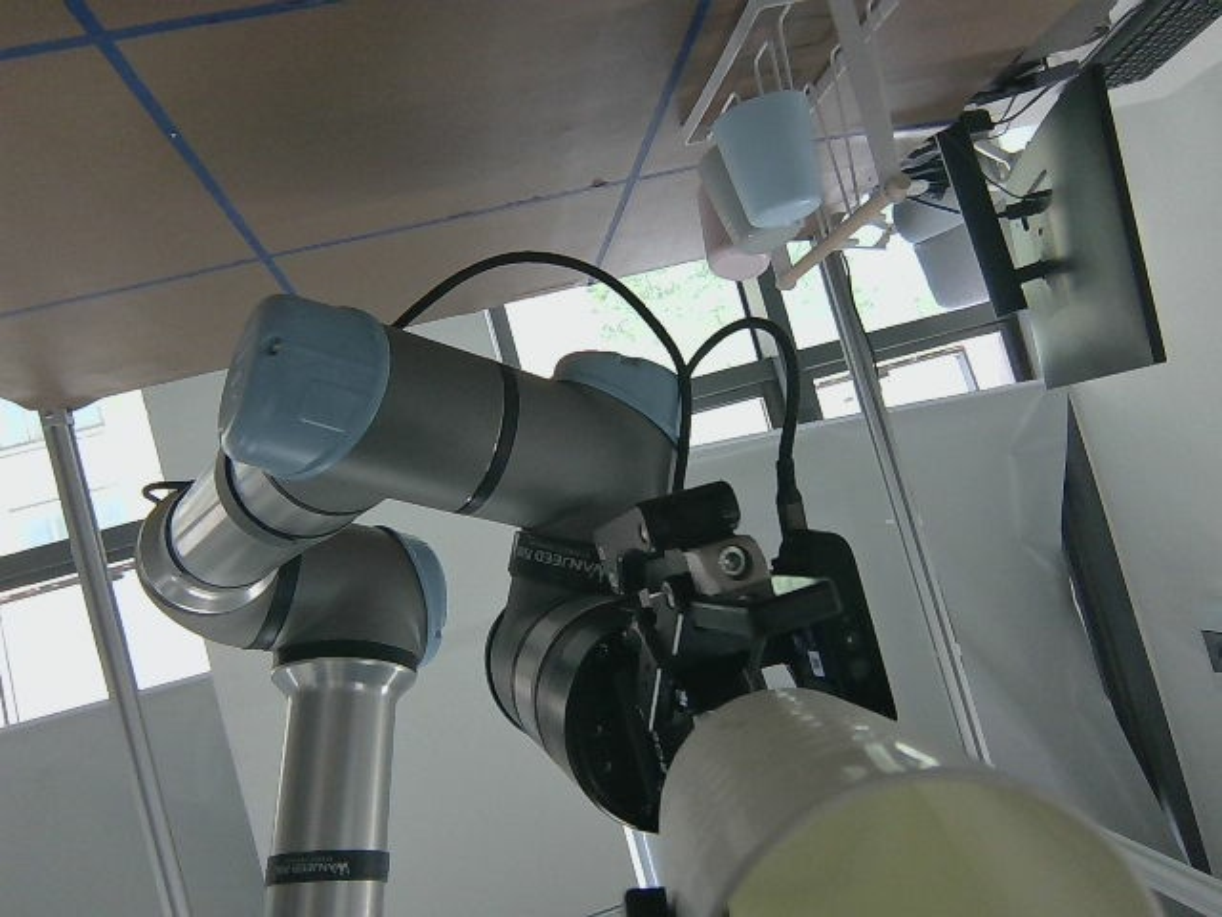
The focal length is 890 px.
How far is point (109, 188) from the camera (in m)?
0.682
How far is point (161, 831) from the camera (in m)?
1.158
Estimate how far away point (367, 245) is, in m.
0.952
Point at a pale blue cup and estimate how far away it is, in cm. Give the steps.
Position in the image: (766, 134)
Edges: (752, 100), (800, 219)
Span in pixels = sqrt((800 - 752)^2 + (219 - 100)^2) = 128 px
Physical span ≈ 9.4 cm
Depth = focal length * physical span / span in pixels = 890 * 9.4 / 128 = 65.4 cm
